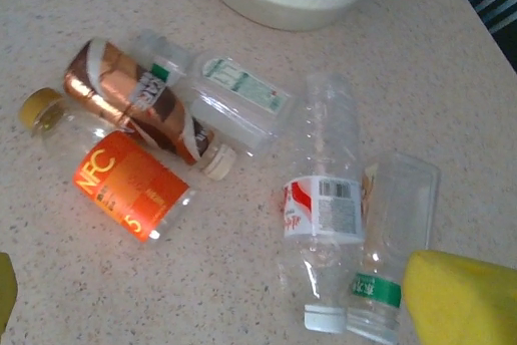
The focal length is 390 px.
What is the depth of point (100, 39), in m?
0.33
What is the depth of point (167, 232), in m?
0.35
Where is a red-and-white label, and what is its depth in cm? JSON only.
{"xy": [322, 204], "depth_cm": 32.4}
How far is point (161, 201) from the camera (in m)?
0.29
